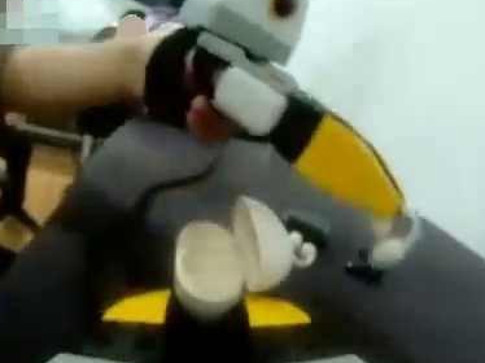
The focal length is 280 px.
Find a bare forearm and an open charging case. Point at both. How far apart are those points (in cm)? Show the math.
Bare forearm: pixel (71, 70), depth ≈ 23.4 cm
Open charging case: pixel (227, 252), depth ≈ 11.6 cm
Difference across the image ≈ 19.4 cm
Depth difference = 23.4 − 11.6 = 11.8 cm
Distance = √(difference across the image² + depth difference²) = √(19.4² + 11.8²) = 22.7 cm
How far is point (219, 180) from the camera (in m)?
0.35
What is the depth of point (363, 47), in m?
0.81
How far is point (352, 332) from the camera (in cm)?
12.4
